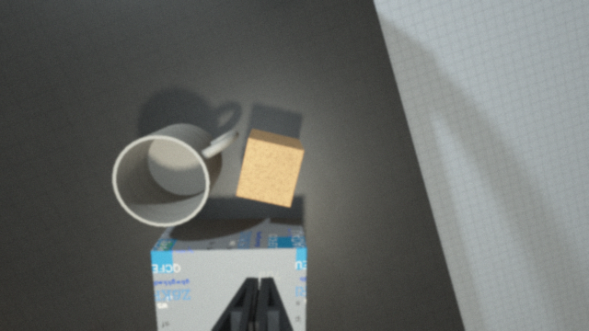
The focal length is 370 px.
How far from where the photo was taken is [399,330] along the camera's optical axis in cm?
52.4

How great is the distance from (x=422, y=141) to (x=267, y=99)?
1009 mm

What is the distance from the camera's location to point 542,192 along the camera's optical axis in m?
1.39

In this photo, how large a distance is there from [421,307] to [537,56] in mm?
1166

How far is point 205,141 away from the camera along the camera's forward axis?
40.7 cm

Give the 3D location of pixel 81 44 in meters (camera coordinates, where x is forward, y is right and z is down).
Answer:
(0.413, -0.241, -0.137)

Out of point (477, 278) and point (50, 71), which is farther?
point (477, 278)

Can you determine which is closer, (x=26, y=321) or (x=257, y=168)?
(x=257, y=168)

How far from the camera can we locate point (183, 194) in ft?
1.49

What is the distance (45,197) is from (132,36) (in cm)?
22.6

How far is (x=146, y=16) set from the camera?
0.41 meters

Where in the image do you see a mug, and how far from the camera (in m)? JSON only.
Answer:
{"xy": [169, 173], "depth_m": 0.448}

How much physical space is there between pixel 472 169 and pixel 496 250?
35.7cm

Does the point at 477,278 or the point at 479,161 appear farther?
the point at 477,278

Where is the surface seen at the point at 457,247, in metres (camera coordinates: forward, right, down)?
(1.424, 0.637, 0.321)

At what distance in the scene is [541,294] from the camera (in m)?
1.50

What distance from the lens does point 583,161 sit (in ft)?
4.51

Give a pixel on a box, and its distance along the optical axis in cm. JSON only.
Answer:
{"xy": [270, 167], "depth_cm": 38.1}

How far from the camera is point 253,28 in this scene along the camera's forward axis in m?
0.42
